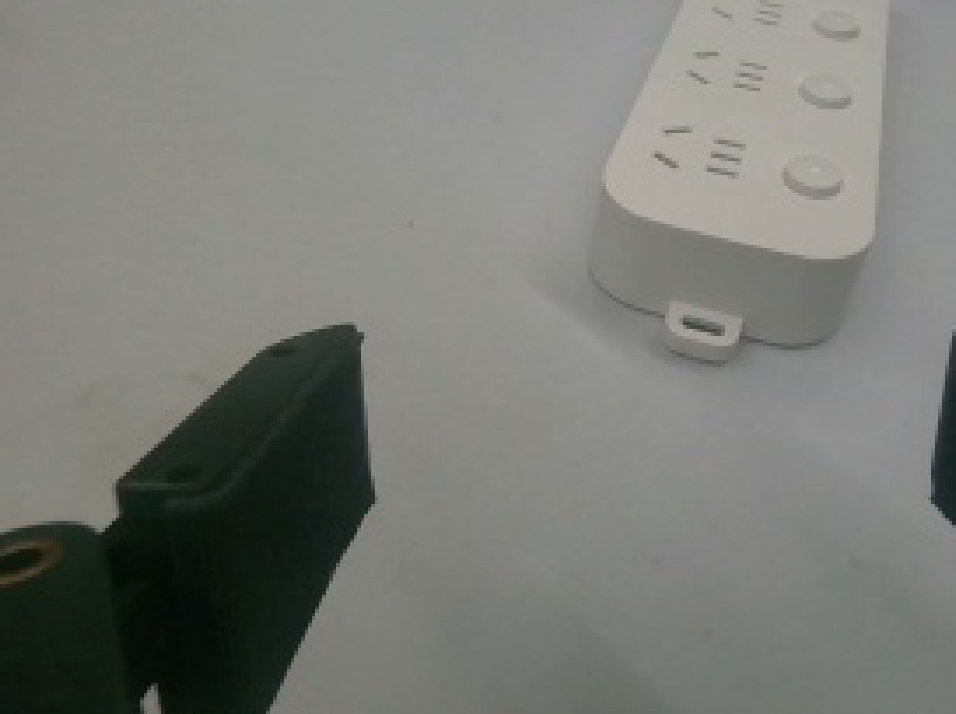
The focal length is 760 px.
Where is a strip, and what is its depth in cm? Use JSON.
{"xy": [754, 127], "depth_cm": 19.9}
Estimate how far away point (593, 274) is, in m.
0.202
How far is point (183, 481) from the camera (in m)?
0.063
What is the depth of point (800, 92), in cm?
21.2
